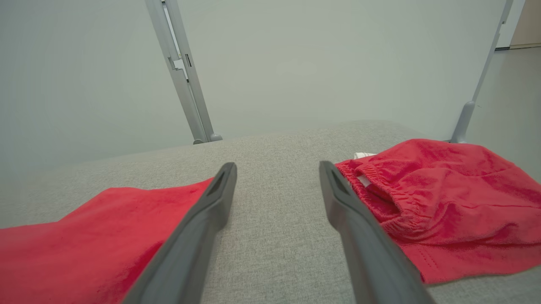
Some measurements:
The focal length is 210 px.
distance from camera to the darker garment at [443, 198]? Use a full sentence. The picture puts the darker garment at [443, 198] at a depth of 17.1 cm.
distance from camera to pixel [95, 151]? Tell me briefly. The picture puts pixel [95, 151] at a depth of 69.3 cm.
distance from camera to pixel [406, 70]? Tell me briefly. The picture puts pixel [406, 70] at a depth of 66.2 cm.
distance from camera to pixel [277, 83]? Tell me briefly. The picture puts pixel [277, 83] at a depth of 65.1 cm.
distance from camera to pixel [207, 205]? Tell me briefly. The picture puts pixel [207, 205] at a depth of 8.1 cm.
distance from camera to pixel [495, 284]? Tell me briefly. The picture puts pixel [495, 284] at a depth of 15.0 cm.
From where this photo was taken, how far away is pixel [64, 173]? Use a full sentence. From the viewpoint of this photo, pixel [64, 173] is 36.6 cm away.
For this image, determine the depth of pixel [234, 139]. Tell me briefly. In camera coordinates, pixel [234, 139] has a depth of 40.6 cm.
